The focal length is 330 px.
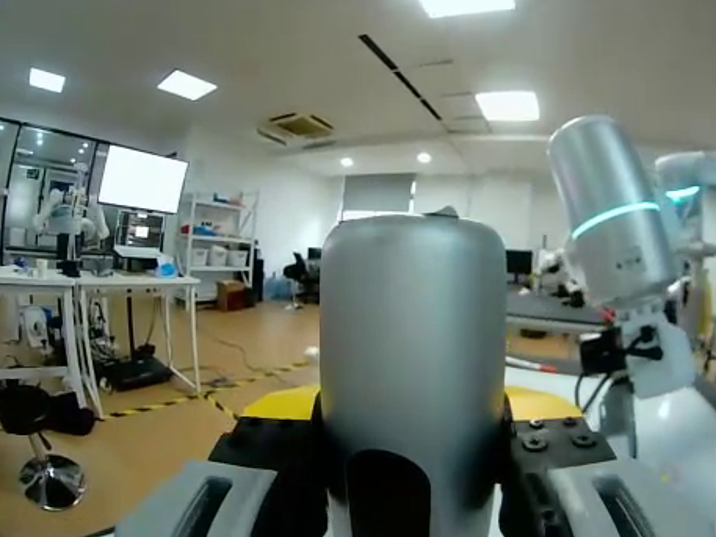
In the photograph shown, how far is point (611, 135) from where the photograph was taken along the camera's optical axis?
23.3 centimetres

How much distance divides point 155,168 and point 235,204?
2989 millimetres

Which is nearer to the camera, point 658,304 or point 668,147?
point 658,304

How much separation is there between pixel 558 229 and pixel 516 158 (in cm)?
125.6

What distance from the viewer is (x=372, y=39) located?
2.152m

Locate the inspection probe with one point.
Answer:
(414, 329)

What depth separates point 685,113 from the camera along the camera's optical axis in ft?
5.724

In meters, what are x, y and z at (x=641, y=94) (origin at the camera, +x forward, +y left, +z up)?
(1.846, -2.481, 1.570)

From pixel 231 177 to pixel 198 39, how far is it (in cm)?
279.5

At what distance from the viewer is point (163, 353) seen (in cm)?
245.7

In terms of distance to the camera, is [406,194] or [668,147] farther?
[406,194]

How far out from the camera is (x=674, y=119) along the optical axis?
193.4 centimetres

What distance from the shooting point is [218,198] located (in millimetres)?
4461

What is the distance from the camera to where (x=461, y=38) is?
76.74 inches

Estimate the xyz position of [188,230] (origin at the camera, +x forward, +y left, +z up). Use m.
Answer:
(4.072, 2.317, 0.460)

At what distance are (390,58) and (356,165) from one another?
9.988 feet

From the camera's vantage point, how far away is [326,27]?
2.031 m

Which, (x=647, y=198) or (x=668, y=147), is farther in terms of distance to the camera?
(x=668, y=147)
